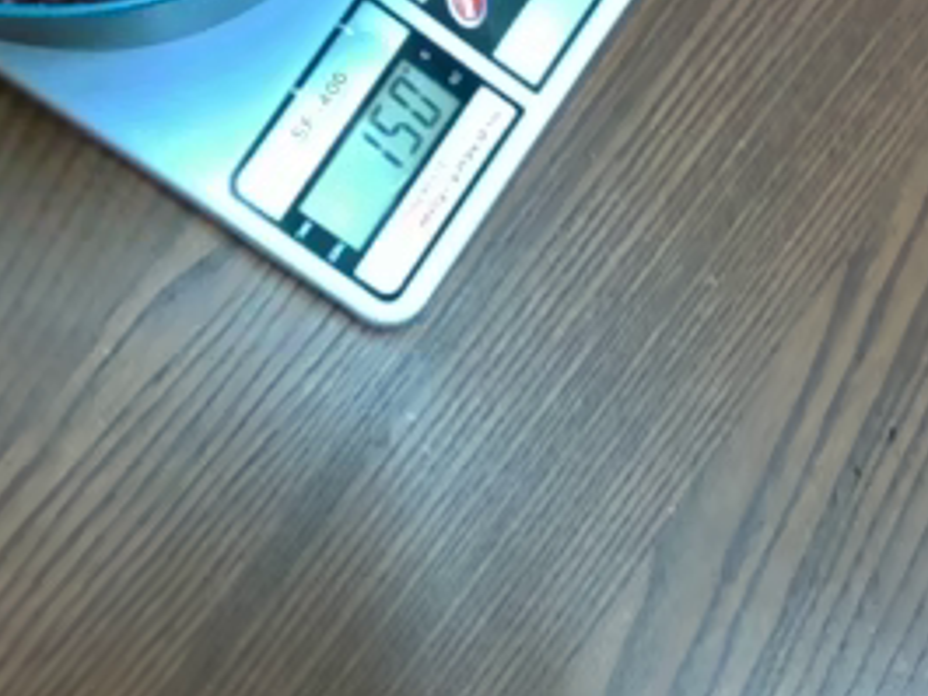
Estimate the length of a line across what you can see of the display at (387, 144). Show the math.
True size: about 5.1 cm
Edge pixels: (329, 228), (433, 79)
Size in pixels = sqrt((433 - 329)^2 + (228 - 79)^2) = 182 px
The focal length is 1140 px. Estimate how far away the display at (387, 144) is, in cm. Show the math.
Distance from the camera = focal length * true size / size in pixels = 1140 * 5.1 / 182 = 31.9 cm
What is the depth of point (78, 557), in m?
0.317
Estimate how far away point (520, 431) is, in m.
0.330
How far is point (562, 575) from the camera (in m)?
0.328
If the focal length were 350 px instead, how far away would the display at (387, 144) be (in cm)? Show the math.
Distance from the camera = focal length * true size / size in pixels = 350 * 5.1 / 182 = 9.8 cm
